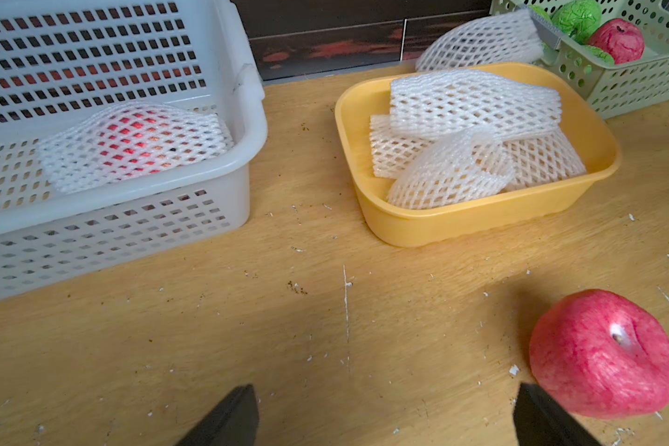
The camera sees the shallow yellow plastic tray at 407,229 at a depth of 245 mm.
Reaching the white basket at 29,60 means the fingers travel 328 mm left, 84 mm up and 264 mm forward.
The red apple at 603,355 lies roughly 152 mm from the fingertips.
The shallow yellow plastic tray at 407,229 is positioned to the gripper's right.
